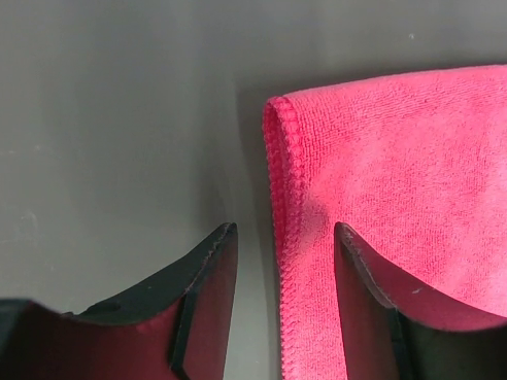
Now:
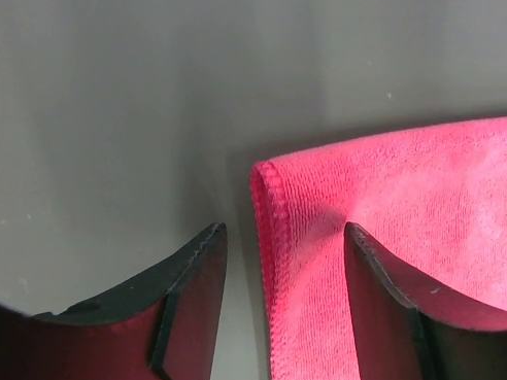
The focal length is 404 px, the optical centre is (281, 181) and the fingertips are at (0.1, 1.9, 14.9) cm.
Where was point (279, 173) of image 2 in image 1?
[294, 107]
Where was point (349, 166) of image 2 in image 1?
[367, 103]
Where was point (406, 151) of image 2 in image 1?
[426, 91]
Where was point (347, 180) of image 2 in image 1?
[364, 118]
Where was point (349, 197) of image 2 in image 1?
[366, 136]
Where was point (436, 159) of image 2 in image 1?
[457, 101]
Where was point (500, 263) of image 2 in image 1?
out of view
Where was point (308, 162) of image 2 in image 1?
[324, 97]
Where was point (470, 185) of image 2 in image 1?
[491, 135]
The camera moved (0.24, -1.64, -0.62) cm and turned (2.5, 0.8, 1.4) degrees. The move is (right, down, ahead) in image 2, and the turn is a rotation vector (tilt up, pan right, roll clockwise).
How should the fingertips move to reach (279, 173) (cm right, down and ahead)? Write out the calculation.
In image 1: (294, 107)
Lens distortion: small
Without the rotation = (294, 107) rotated by (-2.5, -0.8, -1.4) degrees = (287, 125)
Shift in y = 125 - 173 = -48 px
Pixels from centre = 125 - 181 = -56 px
Depth = (focal length · move down - pixels from centre · move ahead) / shift = (404 · (-1.64) - (-56) · (-0.62)) / (-48) = (-662.56 - 34.72) / (-48) = -697.28 / (-48) = 14.5 cm
Right of the camera = (x - centre x) · depth / focal length = (279 - 281) · 14.5 / 404 = -0.1 cm
Down from the camera = (y - centre y) · depth / focal length = (173 - 181) · 14.5 / 404 = -0.3 cm
From the fingertips = (right, down, depth) - fingertips = (-0.1, -0.3, 14.5) - (0.1, 1.9, 14.9) = (-0.2, -2.2, -0.4) cm
Would closing now pinch that exact spot? maybe
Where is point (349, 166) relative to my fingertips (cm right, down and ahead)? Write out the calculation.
In image 1: (367, 103)
Lens distortion: small
Without the rotation = (367, 103) rotated by (-2.5, -0.8, -1.4) degrees = (359, 119)
Shift in y = 119 - 166 = -47 px
Pixels from centre = 119 - 181 = -62 px
Depth = (focal length · move down - pixels from centre · move ahead) / shift = (404 · (-1.64) - (-62) · (-0.62)) / (-47) = (-662.56 - 38.44) / (-47) = -701 / (-47) = 14.9 cm
Right of the camera = (x - centre x) · depth / focal length = (349 - 281) · 14.9 / 404 = 2.5 cm
Down from the camera = (y - centre y) · depth / focal length = (166 - 181) · 14.9 / 404 = -0.6 cm
From the fingertips = (right, down, depth) - fingertips = (2.5, -0.6, 14.9) - (0.1, 1.9, 14.9) = (2.4, -2.5, 0.0) cm
Would closing now pinch that exact spot? no
